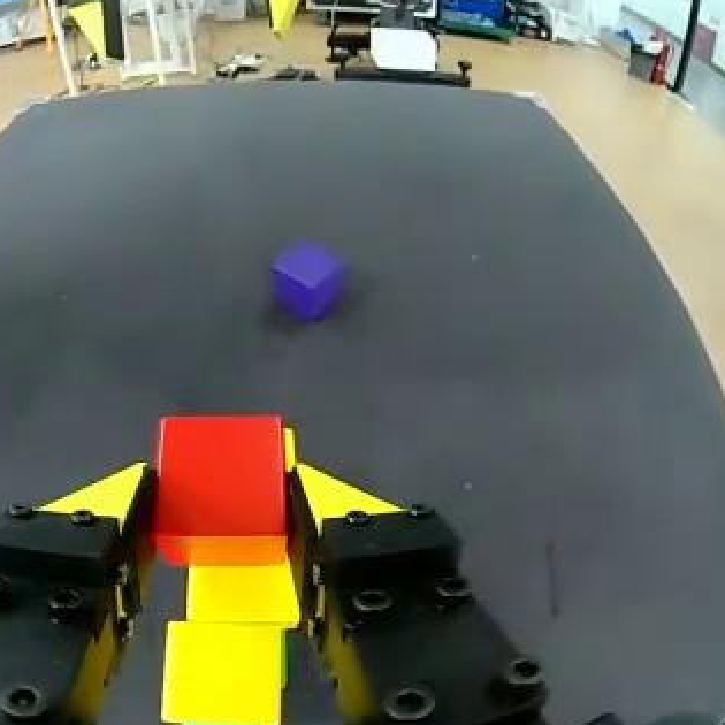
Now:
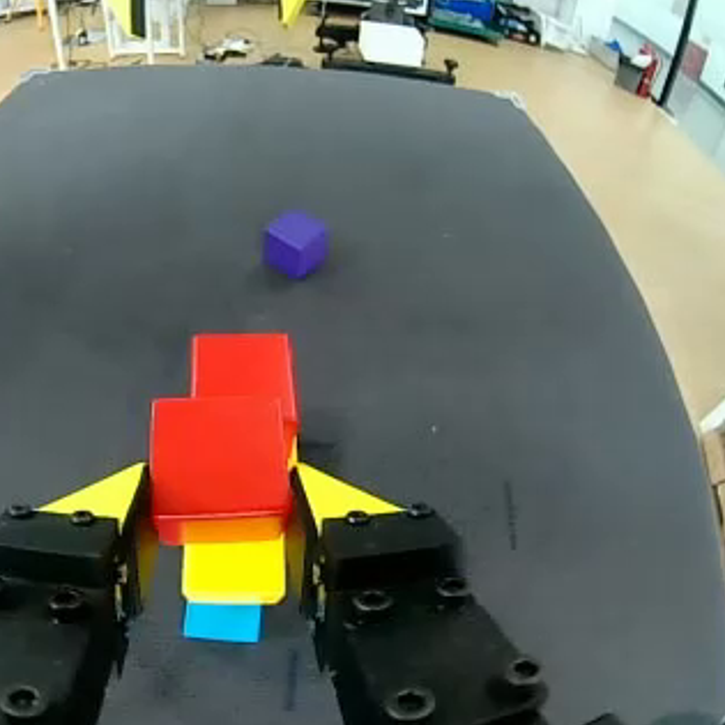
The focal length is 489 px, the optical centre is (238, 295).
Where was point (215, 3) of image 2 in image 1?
[224, 19]
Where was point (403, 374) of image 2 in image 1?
[434, 410]
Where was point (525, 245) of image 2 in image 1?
[558, 254]
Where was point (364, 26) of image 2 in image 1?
[375, 33]
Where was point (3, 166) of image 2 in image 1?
[4, 201]
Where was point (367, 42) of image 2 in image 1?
[378, 49]
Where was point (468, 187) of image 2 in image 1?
[493, 195]
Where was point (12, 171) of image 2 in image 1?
[14, 205]
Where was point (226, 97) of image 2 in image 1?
[234, 115]
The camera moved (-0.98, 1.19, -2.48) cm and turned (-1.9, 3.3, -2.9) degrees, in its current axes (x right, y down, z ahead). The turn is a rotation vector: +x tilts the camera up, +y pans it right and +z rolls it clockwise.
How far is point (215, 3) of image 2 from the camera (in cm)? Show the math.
Same point in image 1: (224, 19)
Lens distortion: too large to triangulate
Depth ≈ 345.3 cm
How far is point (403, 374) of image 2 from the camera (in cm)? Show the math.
Same point in image 1: (434, 410)
Lens distortion: too large to triangulate
Depth ≈ 27.4 cm
